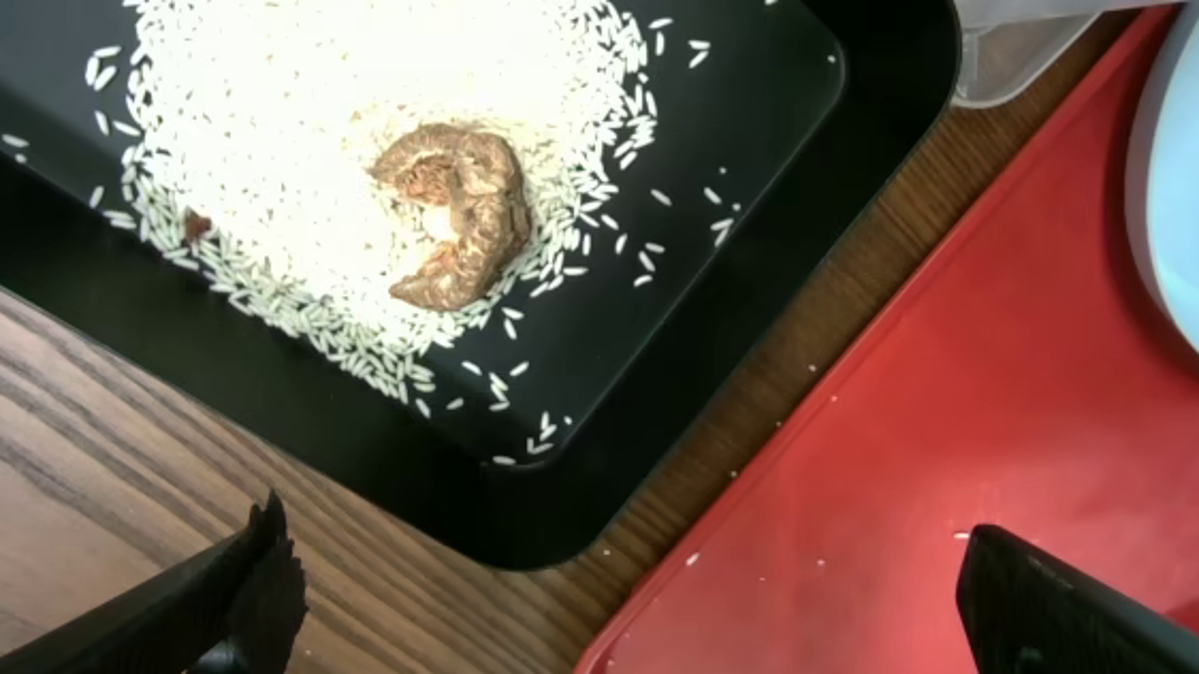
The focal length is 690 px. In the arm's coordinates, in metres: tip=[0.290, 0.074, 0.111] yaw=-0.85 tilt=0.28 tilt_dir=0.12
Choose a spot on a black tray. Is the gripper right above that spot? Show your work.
Black tray: pixel (641, 348)
Going straight down, the gripper lands at: (563, 340)
Gap right in the picture ~ 0.024 m
Gap up in the picture ~ -0.003 m
Picture right, in the arm's axes = (cos(yaw), sin(yaw)) = (cos(-0.85), sin(-0.85)) = (0.660, -0.751)
Picture up, in the arm's axes = (-sin(yaw), cos(yaw)) = (0.751, 0.660)
Move = gap right * picture right + gap up * picture up = 0.024 * (0.660, -0.751) + (-0.003) * (0.751, 0.660) = (0.014, -0.020) m
New position = tip + move = (0.290, 0.074) + (0.014, -0.020) = (0.304, 0.054) m
Distance to move = sqrt(0.014**2 + (-0.020)**2) = 0.024 m
Lined up (within 0.02 m)? 0.024 >= 0.02, so no
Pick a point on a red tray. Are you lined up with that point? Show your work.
Red tray: pixel (1020, 408)
Going straight down, the gripper lands at: (563, 340)
Gap right in the picture ~ 0.164 m
Gap up in the picture ~ -0.031 m
Picture right, in the arm's axes = (cos(yaw), sin(yaw)) = (cos(-0.85), sin(-0.85)) = (0.660, -0.751)
Picture up, in the arm's axes = (-sin(yaw), cos(yaw)) = (0.751, 0.660)
Move = gap right * picture right + gap up * picture up = 0.164 * (0.660, -0.751) + (-0.031) * (0.751, 0.660) = (0.085, -0.144) m
New position = tip + move = (0.290, 0.074) + (0.085, -0.144) = (0.375, -0.070) m
Distance to move = sqrt(0.085**2 + (-0.144)**2) = 0.167 m
Lined up (within 0.02 m)? 0.167 >= 0.02, so no
